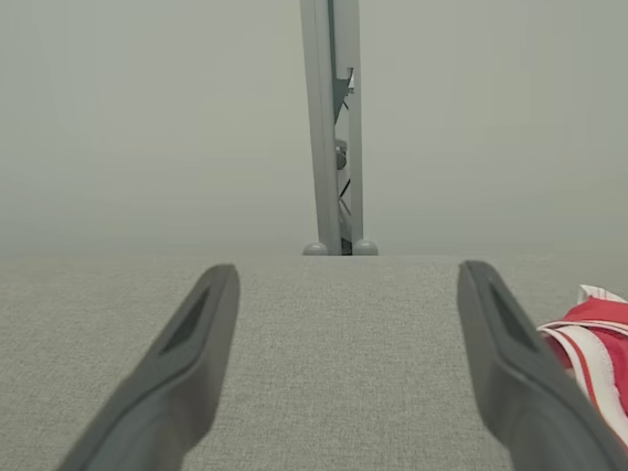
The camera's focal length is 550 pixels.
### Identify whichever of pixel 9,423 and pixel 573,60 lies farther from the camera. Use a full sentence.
From the camera's viewpoint, the farther of pixel 9,423 and pixel 573,60 is pixel 573,60.

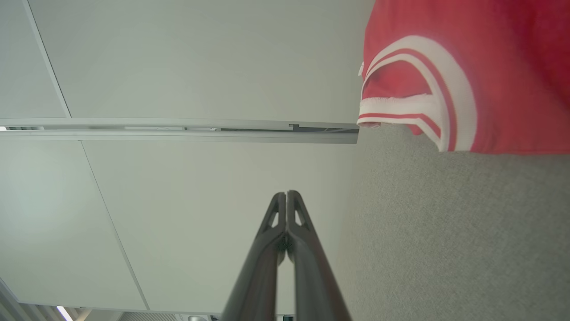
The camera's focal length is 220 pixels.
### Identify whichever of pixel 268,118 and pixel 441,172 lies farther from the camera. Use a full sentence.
From the camera's viewpoint, the farther of pixel 268,118 and pixel 441,172 is pixel 268,118.

